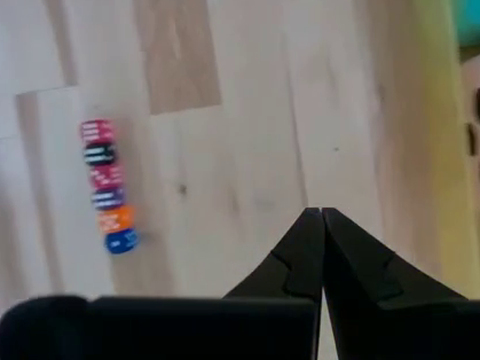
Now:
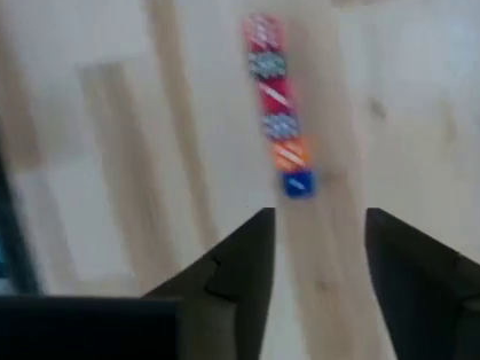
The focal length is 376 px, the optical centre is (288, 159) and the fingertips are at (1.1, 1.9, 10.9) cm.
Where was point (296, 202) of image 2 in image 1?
[122, 257]
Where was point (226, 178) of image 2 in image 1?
[71, 235]
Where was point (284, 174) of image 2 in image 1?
[108, 237]
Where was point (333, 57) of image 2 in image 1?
[151, 151]
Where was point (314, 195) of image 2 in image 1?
[136, 252]
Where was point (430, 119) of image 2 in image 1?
[220, 198]
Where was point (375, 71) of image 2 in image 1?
[180, 162]
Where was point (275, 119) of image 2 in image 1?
[104, 194]
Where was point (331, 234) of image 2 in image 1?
[150, 283]
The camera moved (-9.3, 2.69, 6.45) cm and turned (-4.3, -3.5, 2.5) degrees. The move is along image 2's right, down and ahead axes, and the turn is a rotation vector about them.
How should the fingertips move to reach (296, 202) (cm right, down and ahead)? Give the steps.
Same point in image 1: (122, 257)
Lens distortion: small
Without the rotation = (122, 257) rotated by (4.3, 3.5, -2.5) degrees = (155, 232)
Shift in x = 155 - 296 = -141 px
Pixels from centre = 155 - 288 = -133 px
Depth = (focal length * move right - pixels from centre * move ahead) / shift = (376 * (-9.3) - (-133) * 6.45) / (-141) = (-3496.8 - (-857.85)) / (-141) = -2638.95 / (-141) = 18.7 cm
Right of the camera = (x - centre x) * depth / focal length = (296 - 288) * 18.7 / 376 = 0.4 cm
Down from the camera = (y - centre y) * depth / focal length = (202 - 159) * 18.7 / 376 = 2.1 cm
From the fingertips = (right, down, depth) - fingertips = (0.4, 2.1, 18.7) - (1.1, 1.9, 10.9) = (-0.7, 0.2, 7.8) cm
Would closing now pinch that exact spot? no
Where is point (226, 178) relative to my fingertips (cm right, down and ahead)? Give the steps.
Same point in image 1: (71, 235)
Lens distortion: small
Without the rotation = (71, 235) rotated by (4.3, 3.5, -2.5) degrees = (106, 213)
Shift in x = 106 - 226 = -120 px
Pixels from centre = 106 - 288 = -182 px
Depth = (focal length * move right - pixels from centre * move ahead) / shift = (376 * (-9.3) - (-182) * 6.45) / (-120) = (-3496.8 - (-1173.9)) / (-120) = -2322.9 / (-120) = 19.4 cm
Right of the camera = (x - centre x) * depth / focal length = (226 - 288) * 19.4 / 376 = -3.2 cm
Down from the camera = (y - centre y) * depth / focal length = (178 - 159) * 19.4 / 376 = 1.0 cm
From the fingertips = (right, down, depth) - fingertips = (-3.2, 1.0, 19.4) - (1.1, 1.9, 10.9) = (-4.3, -0.9, 8.5) cm
Would closing now pinch that exact spot? no
